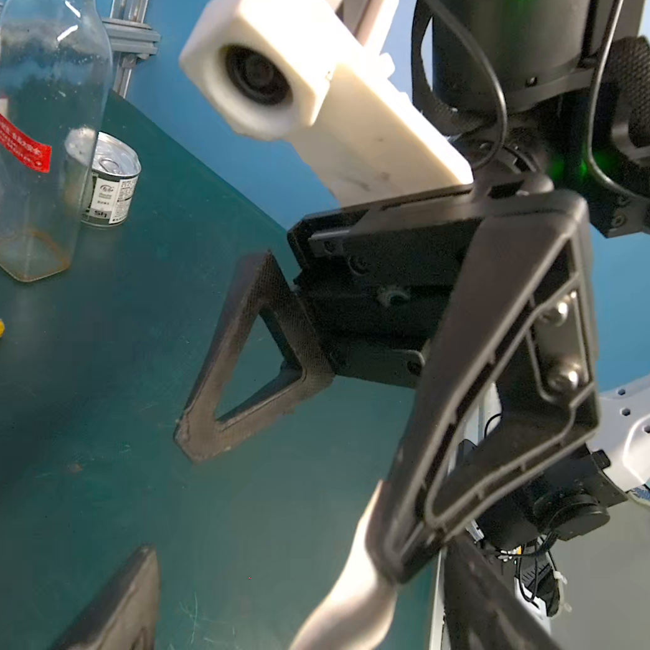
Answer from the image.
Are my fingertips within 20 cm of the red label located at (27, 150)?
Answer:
no
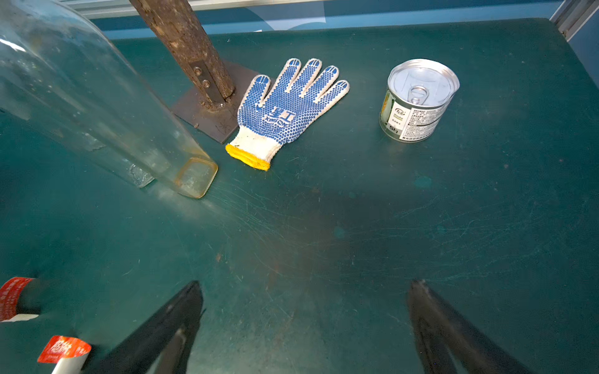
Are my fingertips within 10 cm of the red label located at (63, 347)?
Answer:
no
